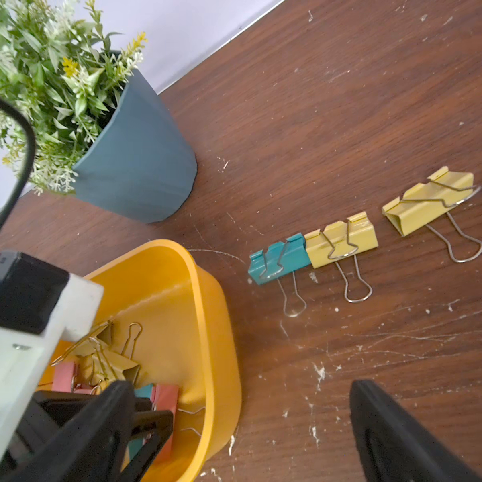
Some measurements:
If the camera were level and pointing due south, would the yellow clip located at (347, 238) be toward the west or east? -> west
If I pad the canvas so the yellow clip located at (347, 238) ends up centred, which side needs the extra padding, left or right? -> right
